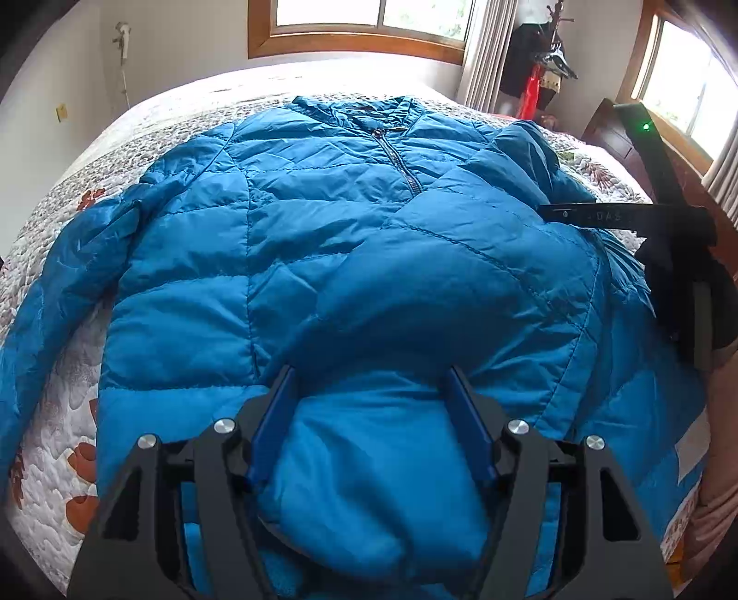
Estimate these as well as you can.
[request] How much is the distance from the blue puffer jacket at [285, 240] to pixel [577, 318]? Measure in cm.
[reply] 16.9 centimeters
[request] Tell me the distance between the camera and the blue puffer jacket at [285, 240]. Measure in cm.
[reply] 15.5 centimeters
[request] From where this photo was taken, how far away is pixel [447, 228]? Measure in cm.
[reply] 13.9 centimeters
